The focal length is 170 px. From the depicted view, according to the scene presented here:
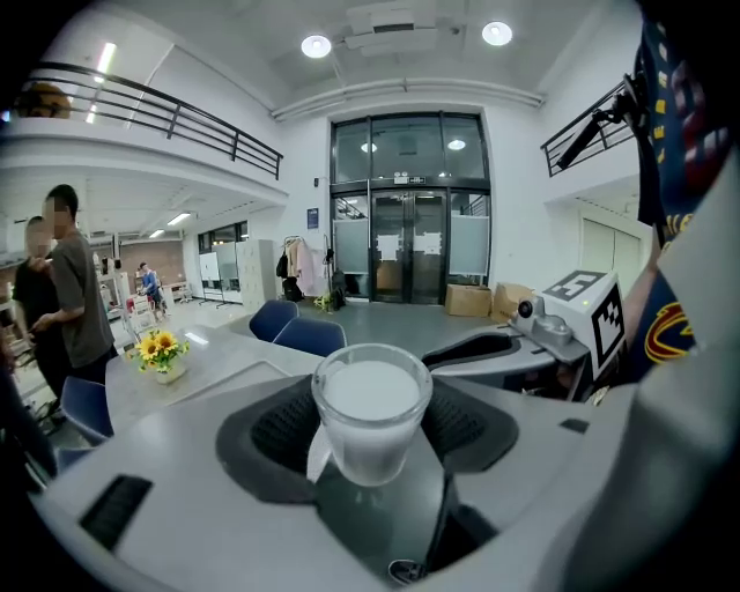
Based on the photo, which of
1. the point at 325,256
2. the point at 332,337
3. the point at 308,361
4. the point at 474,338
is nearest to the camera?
the point at 474,338

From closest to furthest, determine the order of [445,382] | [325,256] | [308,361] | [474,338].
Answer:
[445,382]
[474,338]
[308,361]
[325,256]

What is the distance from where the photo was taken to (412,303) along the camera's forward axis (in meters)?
3.831

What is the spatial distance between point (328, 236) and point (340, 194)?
40.78 inches

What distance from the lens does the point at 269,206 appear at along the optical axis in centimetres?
366.0

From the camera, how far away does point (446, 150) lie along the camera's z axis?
3.022m

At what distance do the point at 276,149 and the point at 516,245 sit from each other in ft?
19.030

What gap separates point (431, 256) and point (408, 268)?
1.854 ft

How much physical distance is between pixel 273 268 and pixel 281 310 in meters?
3.492

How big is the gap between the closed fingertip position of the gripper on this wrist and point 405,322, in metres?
2.877

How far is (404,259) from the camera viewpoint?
12.115 feet

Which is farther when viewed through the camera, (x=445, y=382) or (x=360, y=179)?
(x=360, y=179)

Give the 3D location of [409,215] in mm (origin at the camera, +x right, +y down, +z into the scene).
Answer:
(857, -1644, 3492)

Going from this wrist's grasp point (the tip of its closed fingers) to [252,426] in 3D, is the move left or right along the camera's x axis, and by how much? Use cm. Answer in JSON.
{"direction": "left", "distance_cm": 4.9}

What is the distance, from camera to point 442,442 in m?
0.065

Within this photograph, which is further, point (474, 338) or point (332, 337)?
point (332, 337)

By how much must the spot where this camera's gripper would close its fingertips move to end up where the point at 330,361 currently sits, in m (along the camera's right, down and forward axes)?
(-0.029, -0.016, -0.020)

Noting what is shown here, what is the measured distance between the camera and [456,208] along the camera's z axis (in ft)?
10.693

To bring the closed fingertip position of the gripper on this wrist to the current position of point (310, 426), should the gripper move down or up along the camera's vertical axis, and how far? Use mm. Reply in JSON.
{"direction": "down", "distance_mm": 19}

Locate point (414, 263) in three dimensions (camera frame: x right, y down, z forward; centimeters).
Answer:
(96.6, -63.8, 366.0)

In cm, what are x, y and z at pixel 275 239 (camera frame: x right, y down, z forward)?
(-226.7, -127.5, 382.9)

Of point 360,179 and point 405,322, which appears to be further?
point 360,179

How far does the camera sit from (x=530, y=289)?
2559mm

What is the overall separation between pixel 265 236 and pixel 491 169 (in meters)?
5.378

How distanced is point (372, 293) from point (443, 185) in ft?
9.195

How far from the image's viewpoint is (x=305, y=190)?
3498 millimetres

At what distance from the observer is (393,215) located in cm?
355.7
